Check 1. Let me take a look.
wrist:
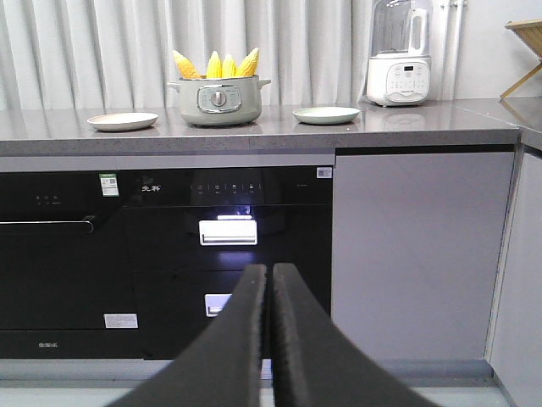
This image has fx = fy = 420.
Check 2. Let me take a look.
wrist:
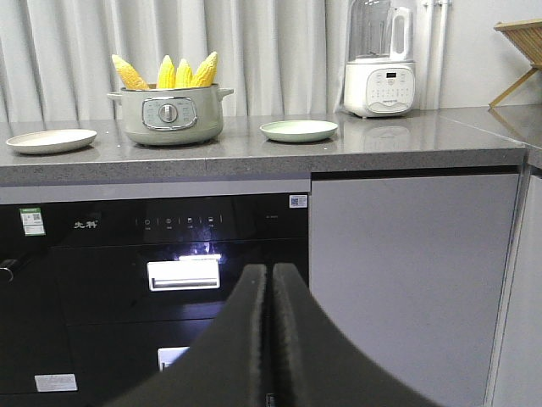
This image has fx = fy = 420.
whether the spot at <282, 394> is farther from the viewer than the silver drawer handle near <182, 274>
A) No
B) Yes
A
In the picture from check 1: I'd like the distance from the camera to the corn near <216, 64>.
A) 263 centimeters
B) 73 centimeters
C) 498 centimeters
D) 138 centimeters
D
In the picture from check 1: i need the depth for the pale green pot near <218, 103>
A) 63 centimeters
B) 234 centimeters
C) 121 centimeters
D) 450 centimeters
C
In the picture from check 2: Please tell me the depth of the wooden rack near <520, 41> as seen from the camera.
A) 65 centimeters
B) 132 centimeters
B
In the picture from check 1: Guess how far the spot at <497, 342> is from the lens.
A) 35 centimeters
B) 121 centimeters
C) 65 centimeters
B
